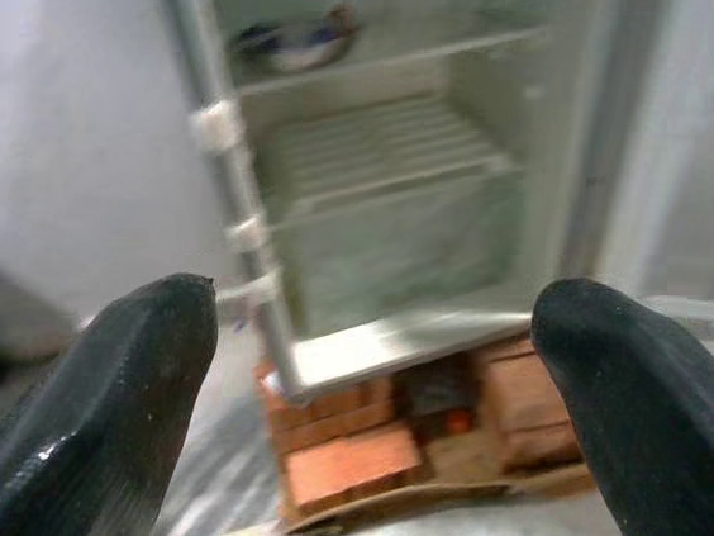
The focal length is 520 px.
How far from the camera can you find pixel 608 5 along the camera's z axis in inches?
20.49

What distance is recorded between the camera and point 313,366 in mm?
770

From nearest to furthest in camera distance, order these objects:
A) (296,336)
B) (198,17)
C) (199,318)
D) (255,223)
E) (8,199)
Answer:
(199,318), (198,17), (255,223), (296,336), (8,199)

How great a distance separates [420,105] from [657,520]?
33.22 inches

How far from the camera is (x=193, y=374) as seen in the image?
9.0 centimetres

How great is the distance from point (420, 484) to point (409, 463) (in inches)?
2.36

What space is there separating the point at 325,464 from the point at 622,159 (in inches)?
24.31

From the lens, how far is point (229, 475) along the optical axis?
2.952ft

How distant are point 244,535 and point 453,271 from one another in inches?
21.45

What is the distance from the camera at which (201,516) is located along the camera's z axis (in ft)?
2.78

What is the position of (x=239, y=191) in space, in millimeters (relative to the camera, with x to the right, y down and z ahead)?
(-117, -76, 517)

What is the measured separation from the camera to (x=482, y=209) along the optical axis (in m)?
0.77

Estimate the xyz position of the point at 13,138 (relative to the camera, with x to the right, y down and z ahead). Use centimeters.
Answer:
(-57.6, -21.7, 84.8)

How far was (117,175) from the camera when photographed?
92.5cm

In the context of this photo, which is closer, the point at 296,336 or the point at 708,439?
the point at 708,439

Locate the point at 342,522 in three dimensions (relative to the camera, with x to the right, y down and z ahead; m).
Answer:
(-0.022, 0.408, 0.811)

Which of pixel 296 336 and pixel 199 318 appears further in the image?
pixel 296 336

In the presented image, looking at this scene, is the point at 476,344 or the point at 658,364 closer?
the point at 658,364

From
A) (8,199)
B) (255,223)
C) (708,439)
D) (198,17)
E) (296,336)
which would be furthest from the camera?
(8,199)

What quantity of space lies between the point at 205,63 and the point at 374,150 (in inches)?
13.80

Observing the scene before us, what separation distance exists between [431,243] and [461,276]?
0.10 metres

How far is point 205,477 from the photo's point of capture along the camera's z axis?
2.955 feet

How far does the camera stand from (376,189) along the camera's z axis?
683 mm
